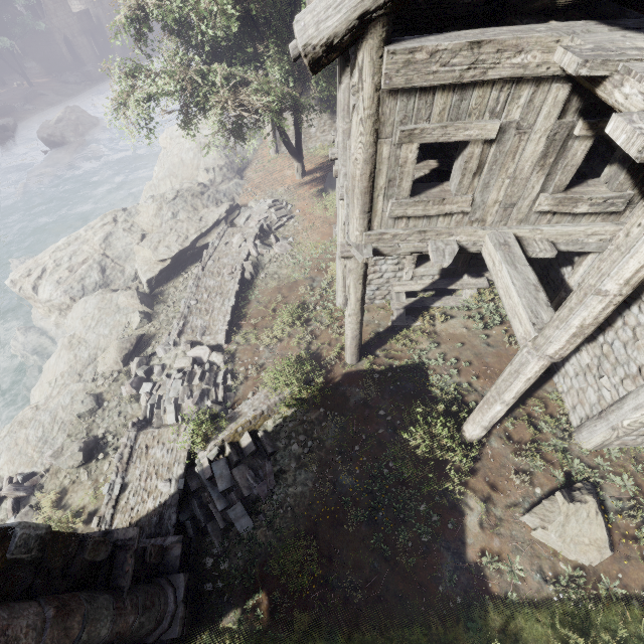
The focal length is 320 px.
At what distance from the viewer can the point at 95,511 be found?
8422mm

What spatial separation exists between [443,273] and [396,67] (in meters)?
6.52

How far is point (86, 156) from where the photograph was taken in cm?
3097

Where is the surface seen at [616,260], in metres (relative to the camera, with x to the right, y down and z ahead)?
(2.90, -0.61, 3.17)

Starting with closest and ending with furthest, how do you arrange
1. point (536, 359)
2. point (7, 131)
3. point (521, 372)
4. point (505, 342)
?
1. point (536, 359)
2. point (521, 372)
3. point (505, 342)
4. point (7, 131)

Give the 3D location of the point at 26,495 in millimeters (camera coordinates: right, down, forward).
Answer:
(-8541, 5020, 9312)

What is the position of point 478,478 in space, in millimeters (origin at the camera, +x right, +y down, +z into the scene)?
(3252, 3252, 6691)

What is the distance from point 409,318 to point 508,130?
5929mm

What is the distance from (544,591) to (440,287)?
6.95 meters

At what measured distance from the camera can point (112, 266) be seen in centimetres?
1565

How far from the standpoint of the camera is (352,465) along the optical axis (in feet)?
24.7

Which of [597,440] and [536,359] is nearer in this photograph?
[536,359]

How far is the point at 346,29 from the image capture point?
361cm

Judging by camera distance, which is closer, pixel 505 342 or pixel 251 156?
pixel 505 342

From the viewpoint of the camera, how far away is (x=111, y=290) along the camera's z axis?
14.4 meters

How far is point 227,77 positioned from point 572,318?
45.2 feet

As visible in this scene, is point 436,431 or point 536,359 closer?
point 536,359

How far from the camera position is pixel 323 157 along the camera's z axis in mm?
20516

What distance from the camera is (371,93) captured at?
4156 mm

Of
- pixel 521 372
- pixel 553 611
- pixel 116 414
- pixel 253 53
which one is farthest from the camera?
pixel 253 53

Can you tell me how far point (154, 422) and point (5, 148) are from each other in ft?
141

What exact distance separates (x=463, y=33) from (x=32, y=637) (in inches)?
332

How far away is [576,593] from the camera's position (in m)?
5.39
